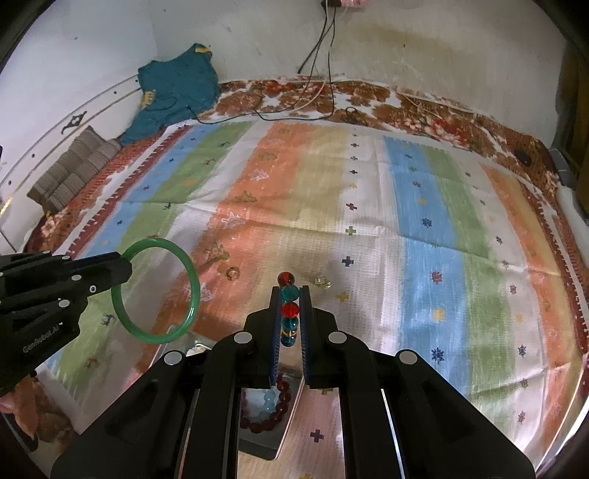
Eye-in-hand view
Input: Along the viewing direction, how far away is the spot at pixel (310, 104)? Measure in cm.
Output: The spot at pixel (310, 104) sits about 68.4 cm away.
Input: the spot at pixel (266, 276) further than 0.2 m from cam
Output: yep
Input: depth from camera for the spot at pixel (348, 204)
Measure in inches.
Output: Its depth is about 15.0 in.
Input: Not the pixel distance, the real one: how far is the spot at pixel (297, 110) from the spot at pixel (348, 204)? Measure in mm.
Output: Just about 472 mm.
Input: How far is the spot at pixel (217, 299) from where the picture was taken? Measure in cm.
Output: Maybe 28.3 cm.
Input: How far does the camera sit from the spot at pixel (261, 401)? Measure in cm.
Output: Close to 19.7 cm.
